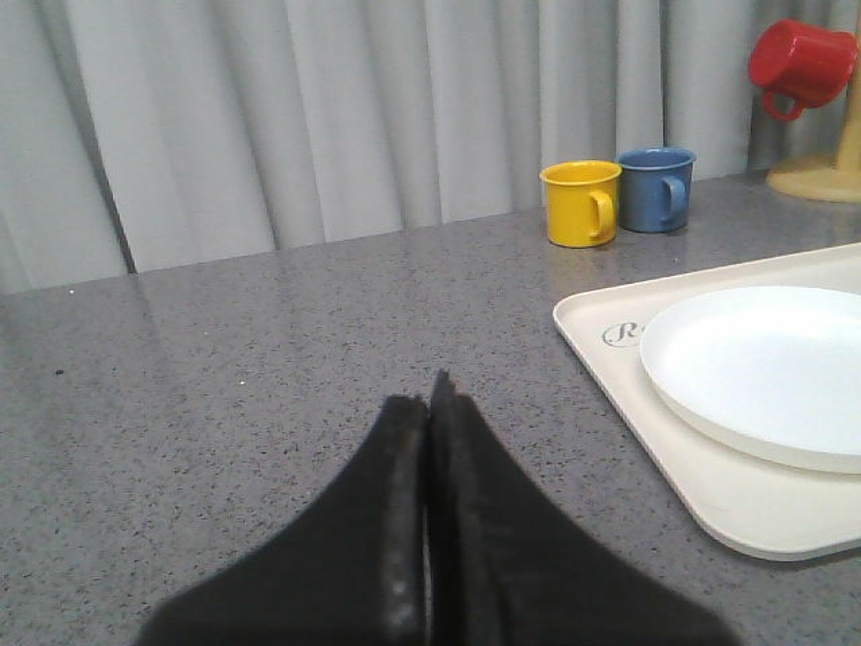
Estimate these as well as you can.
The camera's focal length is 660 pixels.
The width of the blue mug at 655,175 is 6.3cm.
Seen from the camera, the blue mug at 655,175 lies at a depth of 62.7cm.
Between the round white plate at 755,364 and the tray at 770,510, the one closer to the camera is the tray.
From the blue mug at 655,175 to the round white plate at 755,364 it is 25.8cm.
